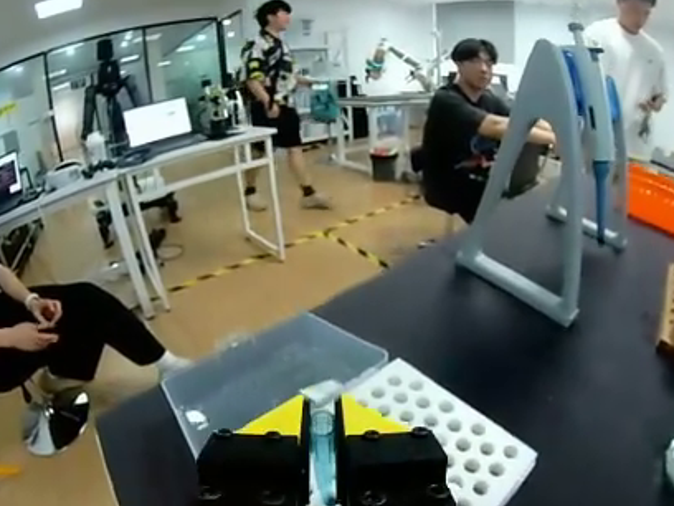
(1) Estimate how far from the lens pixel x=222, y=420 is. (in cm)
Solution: 21.0 centimetres or so.
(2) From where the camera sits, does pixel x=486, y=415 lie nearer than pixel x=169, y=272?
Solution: yes
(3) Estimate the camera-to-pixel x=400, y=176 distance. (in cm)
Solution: Approximately 324.2 centimetres.
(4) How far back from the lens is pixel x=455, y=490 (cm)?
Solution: It's about 12.6 centimetres away.
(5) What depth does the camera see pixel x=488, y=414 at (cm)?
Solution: 23.1 centimetres from the camera.
